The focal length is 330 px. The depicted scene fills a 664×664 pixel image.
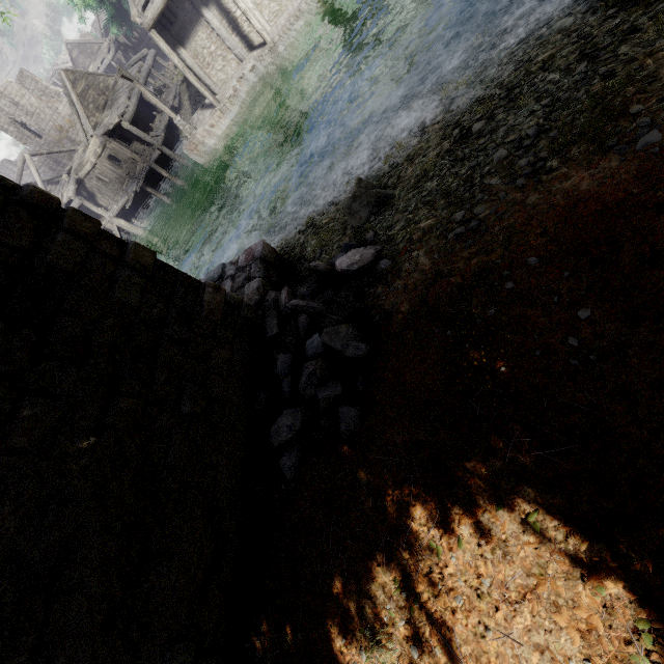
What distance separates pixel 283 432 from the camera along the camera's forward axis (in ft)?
16.5

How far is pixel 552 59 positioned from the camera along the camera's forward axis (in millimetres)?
5910

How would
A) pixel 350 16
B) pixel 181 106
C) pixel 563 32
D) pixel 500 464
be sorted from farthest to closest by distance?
pixel 181 106, pixel 350 16, pixel 563 32, pixel 500 464

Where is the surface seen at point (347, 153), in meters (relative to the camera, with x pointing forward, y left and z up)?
(10.77, -0.49, 5.81)

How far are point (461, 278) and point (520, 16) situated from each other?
25.2 feet

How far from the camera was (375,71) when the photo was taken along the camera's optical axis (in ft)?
40.4

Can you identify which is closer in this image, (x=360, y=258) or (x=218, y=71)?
(x=360, y=258)

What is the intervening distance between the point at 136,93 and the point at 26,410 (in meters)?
31.2

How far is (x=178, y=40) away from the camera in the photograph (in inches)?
782

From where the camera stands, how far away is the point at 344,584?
381 cm

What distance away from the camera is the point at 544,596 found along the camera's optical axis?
270 centimetres

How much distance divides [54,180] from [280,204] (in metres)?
36.3

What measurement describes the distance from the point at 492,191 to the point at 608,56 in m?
2.52

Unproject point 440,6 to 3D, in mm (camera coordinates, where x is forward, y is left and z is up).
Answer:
(10969, -3582, 10746)

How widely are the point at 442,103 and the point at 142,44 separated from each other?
55097 millimetres

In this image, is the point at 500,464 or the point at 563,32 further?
the point at 563,32

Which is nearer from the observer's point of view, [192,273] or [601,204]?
[601,204]

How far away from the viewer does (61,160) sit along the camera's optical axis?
40375 mm

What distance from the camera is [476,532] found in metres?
3.16

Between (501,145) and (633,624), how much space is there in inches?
242

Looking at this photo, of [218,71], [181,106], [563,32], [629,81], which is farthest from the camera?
[181,106]

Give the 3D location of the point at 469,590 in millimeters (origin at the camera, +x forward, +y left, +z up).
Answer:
(3039, -1258, -2370)

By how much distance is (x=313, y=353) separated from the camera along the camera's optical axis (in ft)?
17.1
